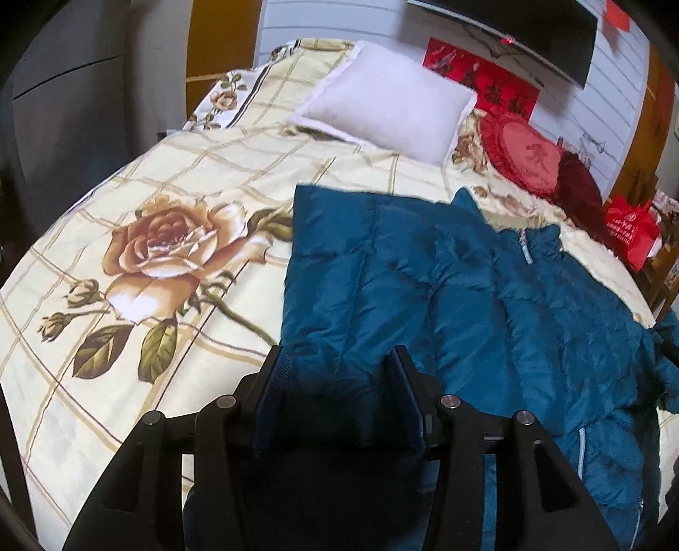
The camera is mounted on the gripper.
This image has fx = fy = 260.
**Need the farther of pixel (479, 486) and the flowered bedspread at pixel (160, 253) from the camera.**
The flowered bedspread at pixel (160, 253)

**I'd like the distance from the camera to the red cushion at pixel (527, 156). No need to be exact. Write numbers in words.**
Seventy-one centimetres

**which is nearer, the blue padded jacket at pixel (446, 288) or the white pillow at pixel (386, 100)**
The blue padded jacket

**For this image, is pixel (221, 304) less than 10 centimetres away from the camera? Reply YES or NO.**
NO

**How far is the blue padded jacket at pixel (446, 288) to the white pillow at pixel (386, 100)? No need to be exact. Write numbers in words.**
Fifty-four centimetres

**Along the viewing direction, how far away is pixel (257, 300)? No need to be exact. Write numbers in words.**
Twenty centimetres

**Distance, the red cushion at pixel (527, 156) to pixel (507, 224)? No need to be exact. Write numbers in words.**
Sixty-six centimetres

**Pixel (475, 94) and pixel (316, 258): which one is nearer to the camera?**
Pixel (316, 258)

